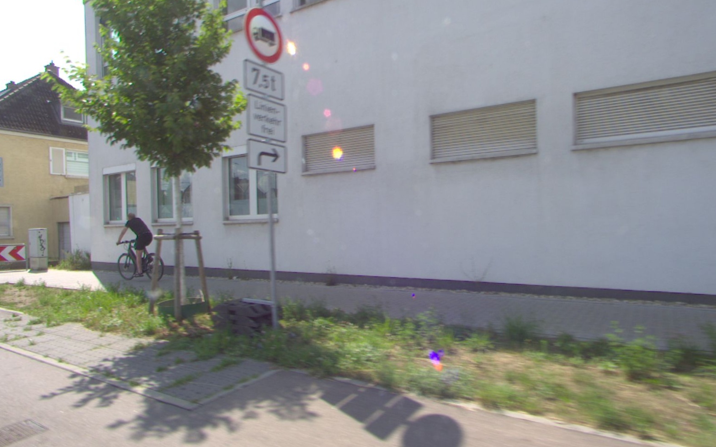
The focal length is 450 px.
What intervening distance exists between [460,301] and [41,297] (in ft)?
28.7

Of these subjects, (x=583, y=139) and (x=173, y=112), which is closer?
(x=173, y=112)

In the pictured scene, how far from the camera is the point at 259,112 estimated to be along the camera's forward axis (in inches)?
198

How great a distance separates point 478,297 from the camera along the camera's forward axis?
25.3 feet

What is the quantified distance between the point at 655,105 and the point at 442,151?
3.51 m

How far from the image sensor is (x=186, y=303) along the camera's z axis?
690 centimetres

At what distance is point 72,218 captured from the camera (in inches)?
872

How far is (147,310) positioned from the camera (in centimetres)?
738

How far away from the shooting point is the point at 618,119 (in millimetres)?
6876

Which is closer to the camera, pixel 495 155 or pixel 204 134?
pixel 204 134

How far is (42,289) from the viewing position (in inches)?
430

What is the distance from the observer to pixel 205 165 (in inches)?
276

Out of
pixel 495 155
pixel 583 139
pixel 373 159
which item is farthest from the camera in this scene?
pixel 373 159

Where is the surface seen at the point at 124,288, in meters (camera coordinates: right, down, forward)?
(-5.37, 1.44, 10.60)

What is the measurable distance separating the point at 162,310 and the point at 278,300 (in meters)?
1.80

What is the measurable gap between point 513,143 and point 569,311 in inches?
118

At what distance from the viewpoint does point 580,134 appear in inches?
283

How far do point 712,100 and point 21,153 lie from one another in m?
26.5

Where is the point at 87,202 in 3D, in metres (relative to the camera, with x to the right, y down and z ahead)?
(-10.15, -0.77, 17.40)

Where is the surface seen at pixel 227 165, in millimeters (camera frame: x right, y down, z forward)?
(-3443, -1482, 12087)

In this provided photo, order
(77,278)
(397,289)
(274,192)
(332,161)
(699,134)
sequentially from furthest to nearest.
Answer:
(77,278) > (274,192) > (332,161) > (397,289) > (699,134)

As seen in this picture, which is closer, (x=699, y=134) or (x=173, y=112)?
(x=173, y=112)

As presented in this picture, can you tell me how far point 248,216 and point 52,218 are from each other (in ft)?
55.4
